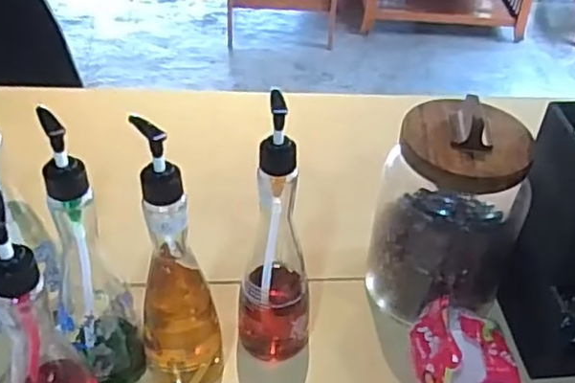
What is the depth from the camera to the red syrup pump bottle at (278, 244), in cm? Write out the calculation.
Opposite edges: (274, 88), (273, 361)
True span across the view ≈ 24.7 cm
Apparent span = √((274 - 273)² + (361 - 88)²) = 273 px
Focal length ≈ 650 px
Depth = focal length × true span / apparent span = 650 × 24.7 / 273 = 58.8 cm
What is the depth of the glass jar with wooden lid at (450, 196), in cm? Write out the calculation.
Opposite edges: (455, 99), (409, 325)
True span across the view ≈ 23.9 cm
Apparent span = √((455 - 409)² + (325 - 99)²) = 231 px
Depth = focal length × true span / apparent span = 650 × 23.9 / 231 = 67.3 cm
